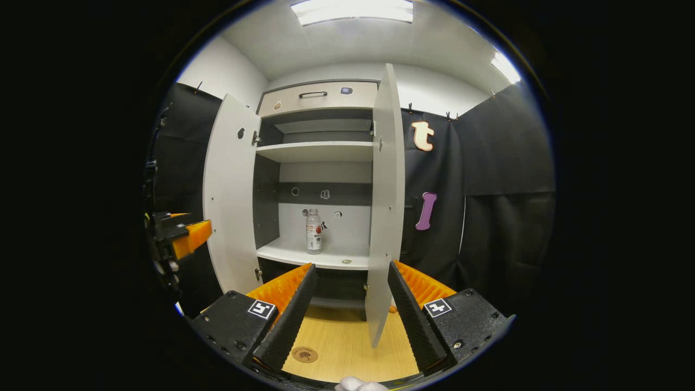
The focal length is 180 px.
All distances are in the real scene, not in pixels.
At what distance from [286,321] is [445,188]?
1.311 m

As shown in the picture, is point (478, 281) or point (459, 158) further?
point (459, 158)

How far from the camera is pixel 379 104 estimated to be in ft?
1.291

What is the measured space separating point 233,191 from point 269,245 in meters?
0.367

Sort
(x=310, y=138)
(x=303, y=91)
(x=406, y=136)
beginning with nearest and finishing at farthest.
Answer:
(x=303, y=91) < (x=310, y=138) < (x=406, y=136)

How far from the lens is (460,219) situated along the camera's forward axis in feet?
3.698

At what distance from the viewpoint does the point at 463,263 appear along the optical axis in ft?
3.486

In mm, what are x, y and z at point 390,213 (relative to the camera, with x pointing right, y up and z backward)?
(77, -30, -313)

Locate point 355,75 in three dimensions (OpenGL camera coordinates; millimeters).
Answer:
(67, 1456, -1325)

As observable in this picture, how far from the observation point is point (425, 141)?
3.541ft

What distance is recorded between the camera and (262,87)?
1406 millimetres

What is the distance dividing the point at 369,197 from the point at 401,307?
745 mm

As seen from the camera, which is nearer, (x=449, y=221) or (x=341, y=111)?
(x=341, y=111)

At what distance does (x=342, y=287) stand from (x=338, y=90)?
958mm

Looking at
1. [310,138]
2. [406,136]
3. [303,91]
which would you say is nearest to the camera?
[303,91]

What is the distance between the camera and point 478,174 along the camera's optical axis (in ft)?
3.325

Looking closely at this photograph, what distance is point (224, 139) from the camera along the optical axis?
1.331 feet

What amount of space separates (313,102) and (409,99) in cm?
103.5

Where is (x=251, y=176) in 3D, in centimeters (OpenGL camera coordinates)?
(-38.7, 10.5, -59.7)

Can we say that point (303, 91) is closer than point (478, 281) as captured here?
Yes

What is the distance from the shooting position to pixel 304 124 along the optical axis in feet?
2.225

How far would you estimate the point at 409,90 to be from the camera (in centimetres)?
115.4

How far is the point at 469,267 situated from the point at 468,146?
110.0 centimetres
